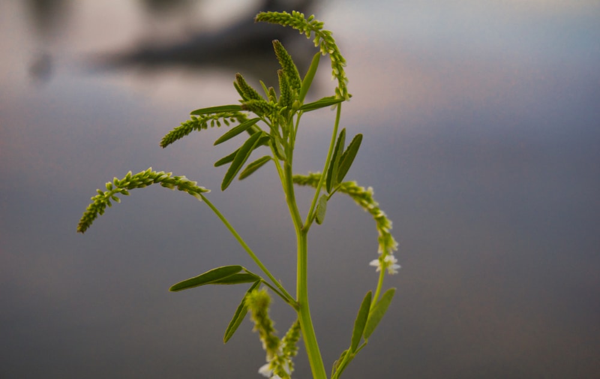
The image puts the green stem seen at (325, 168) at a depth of 188 millimeters.
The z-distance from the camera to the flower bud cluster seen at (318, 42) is 185 millimeters.
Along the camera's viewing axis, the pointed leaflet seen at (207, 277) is 175 millimeters out.
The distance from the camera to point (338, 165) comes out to 187 millimeters.
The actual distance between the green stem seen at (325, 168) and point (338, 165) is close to 4 millimeters.
